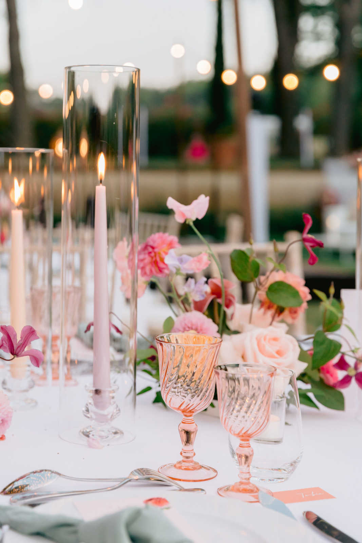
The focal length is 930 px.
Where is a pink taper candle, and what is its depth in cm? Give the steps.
Location: (101, 294)
Endpoints: (101, 152), (101, 409)
Apparent span = 409 − 152 = 257 px
Actual span ≈ 26.8 cm
Depth = focal length × actual span / apparent span = 930 × 26.8 / 257 = 97.0 cm
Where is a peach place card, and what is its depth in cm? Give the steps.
Location: (302, 495)
Endpoints: (273, 496), (335, 496)
Apparent span = 335 − 273 = 62 px
Actual span ≈ 5.6 cm
Depth = focal length × actual span / apparent span = 930 × 5.6 / 62 = 84.0 cm
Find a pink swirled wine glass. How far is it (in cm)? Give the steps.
Location: (187, 393)
Endpoints: (187, 332), (188, 480)
Apparent span = √((188 − 187)² + (480 − 332)²) = 148 px
Actual span ≈ 14.2 cm
Depth = focal length × actual span / apparent span = 930 × 14.2 / 148 = 89.2 cm
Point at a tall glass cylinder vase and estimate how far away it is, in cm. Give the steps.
Location: (100, 253)
Endpoints: (97, 446), (103, 66)
Apparent span = √((103 − 97)² + (446 − 66)²) = 380 px
Actual span ≈ 40.7 cm
Depth = focal length × actual span / apparent span = 930 × 40.7 / 380 = 99.6 cm
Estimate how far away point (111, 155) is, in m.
1.000
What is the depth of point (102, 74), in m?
1.000
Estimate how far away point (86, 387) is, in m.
0.978
